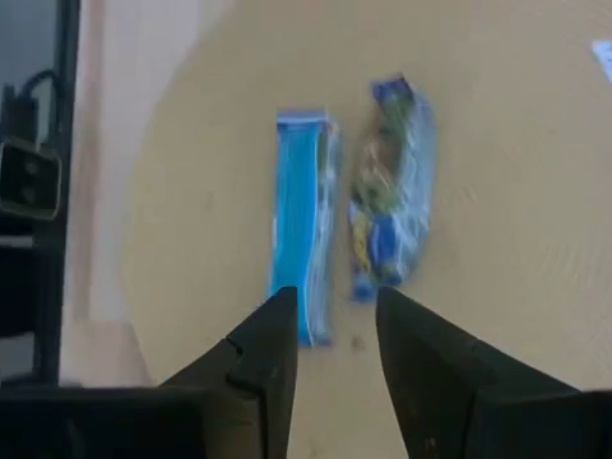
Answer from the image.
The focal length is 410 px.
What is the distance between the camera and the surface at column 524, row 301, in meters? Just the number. 0.217
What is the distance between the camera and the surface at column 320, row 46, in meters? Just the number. 0.263
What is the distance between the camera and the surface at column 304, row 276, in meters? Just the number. 0.206
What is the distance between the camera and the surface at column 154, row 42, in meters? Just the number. 0.291
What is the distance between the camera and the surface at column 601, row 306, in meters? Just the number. 0.210
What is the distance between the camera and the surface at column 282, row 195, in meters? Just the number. 0.220
